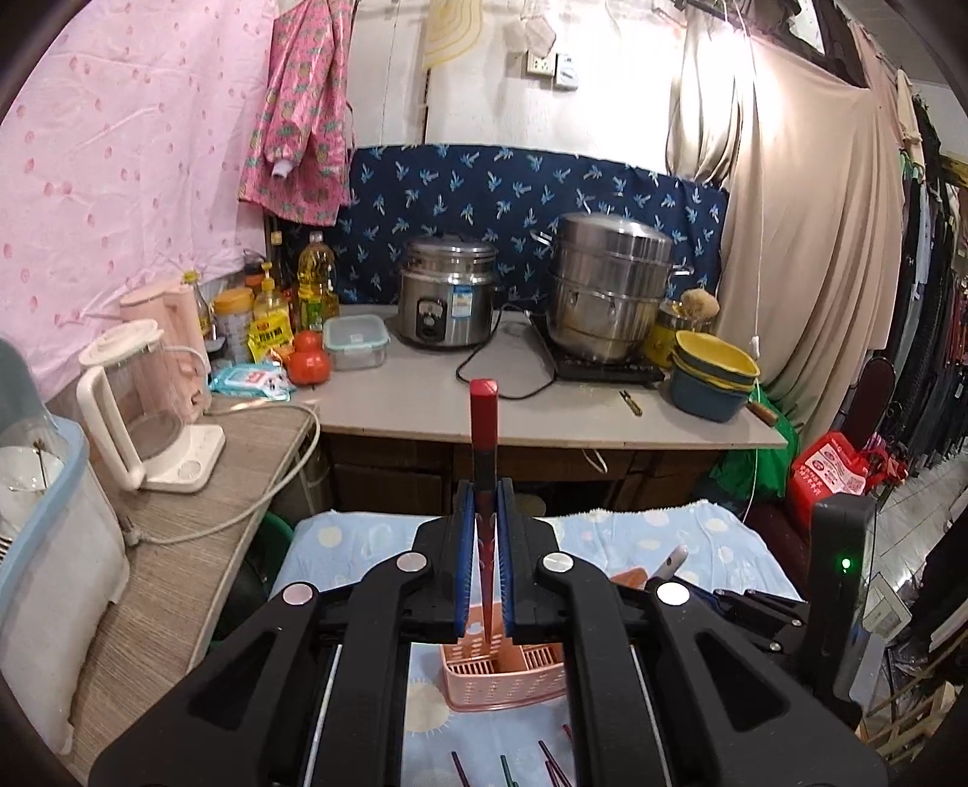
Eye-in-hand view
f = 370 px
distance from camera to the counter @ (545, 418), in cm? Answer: 70 cm.
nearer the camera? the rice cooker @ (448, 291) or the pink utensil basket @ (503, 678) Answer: The pink utensil basket.
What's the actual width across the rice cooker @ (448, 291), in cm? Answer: 22 cm.
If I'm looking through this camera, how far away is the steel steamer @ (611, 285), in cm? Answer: 73 cm.
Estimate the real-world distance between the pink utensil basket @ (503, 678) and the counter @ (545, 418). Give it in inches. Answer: 21 in.
